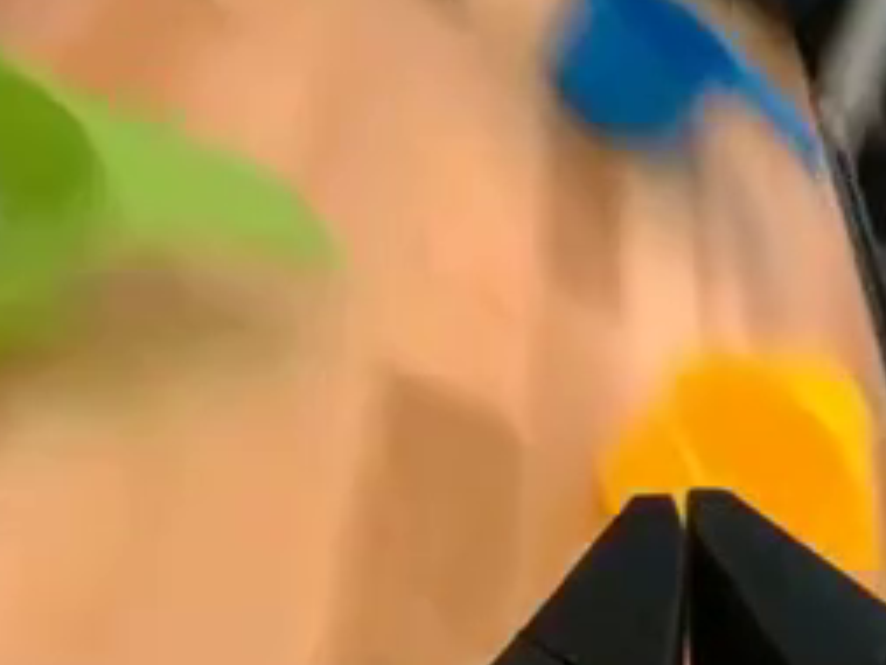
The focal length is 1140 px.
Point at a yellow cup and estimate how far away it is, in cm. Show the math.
Location: (754, 432)
Edges: (645, 416), (872, 475)
Size in the image = sqrt((872 - 645)^2 + (475 - 416)^2) = 235 px
Actual size: about 7.1 cm
Depth = focal length * actual size / size in the image = 1140 * 7.1 / 235 = 34.4 cm
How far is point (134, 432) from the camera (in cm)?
27.2
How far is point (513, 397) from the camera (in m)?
0.358
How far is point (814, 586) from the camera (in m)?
0.082
